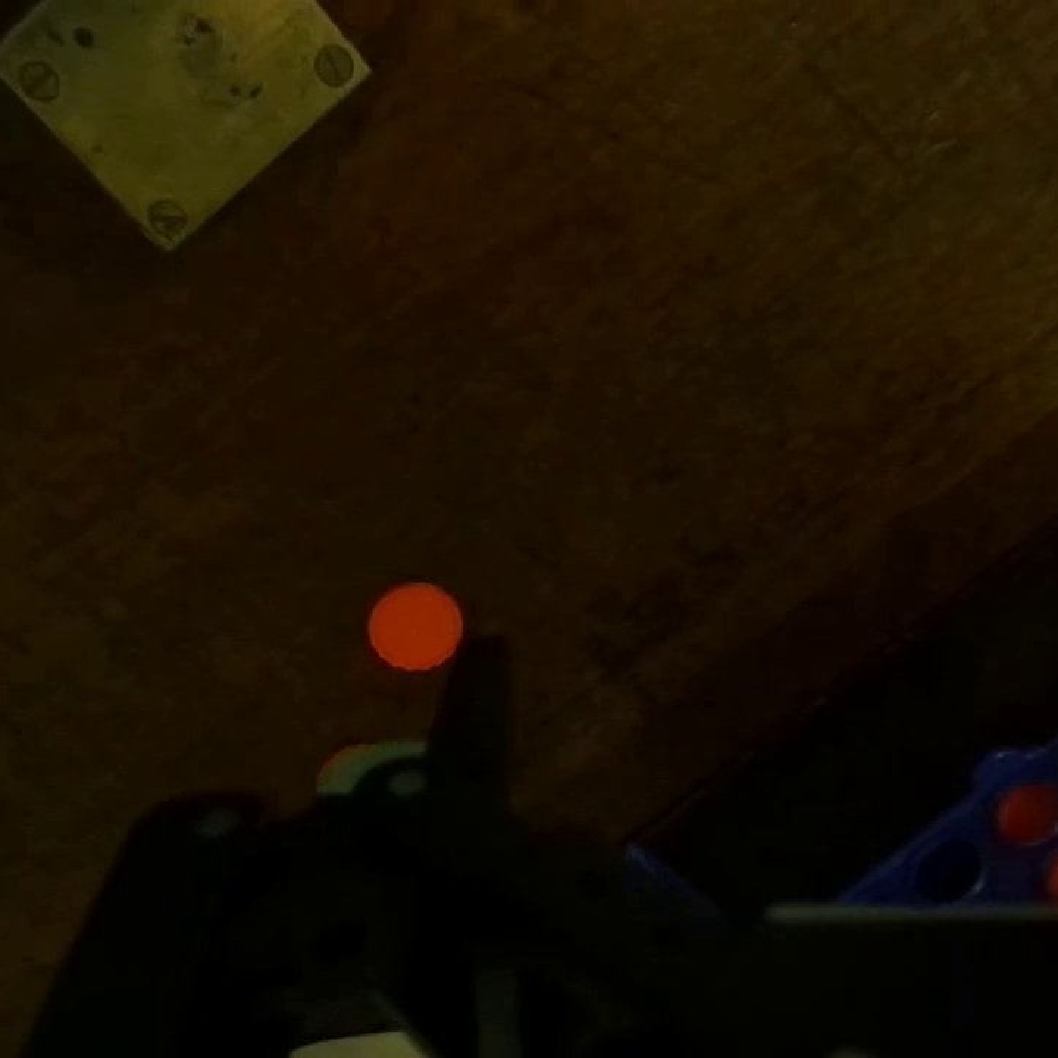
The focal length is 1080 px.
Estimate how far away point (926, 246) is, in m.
0.346
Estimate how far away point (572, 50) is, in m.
0.306
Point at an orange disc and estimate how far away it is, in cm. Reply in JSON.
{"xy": [418, 612], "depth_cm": 37.0}
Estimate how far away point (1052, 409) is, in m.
0.374
